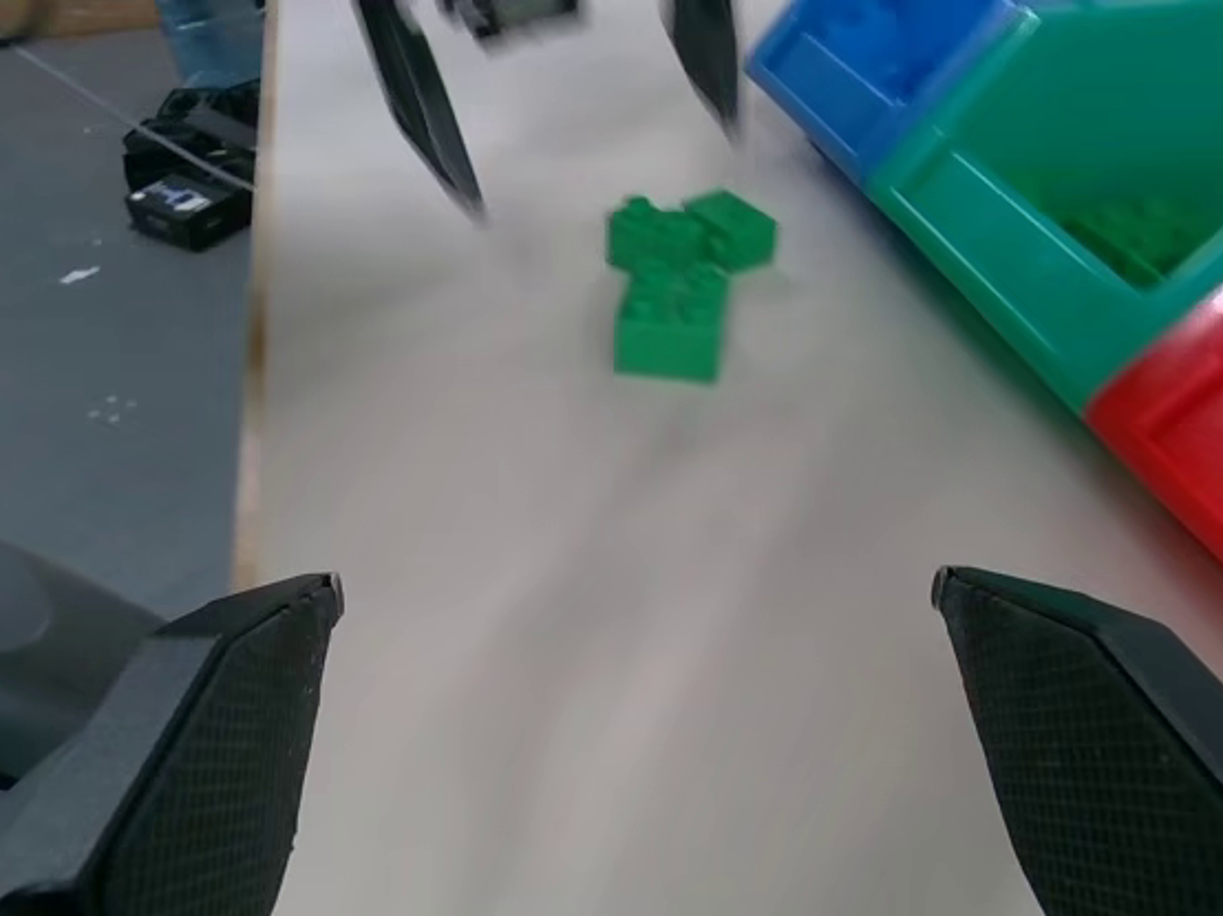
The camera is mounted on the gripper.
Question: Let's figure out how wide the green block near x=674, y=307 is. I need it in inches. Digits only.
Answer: 1.2

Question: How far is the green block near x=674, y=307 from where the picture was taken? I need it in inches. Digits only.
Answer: 10.0

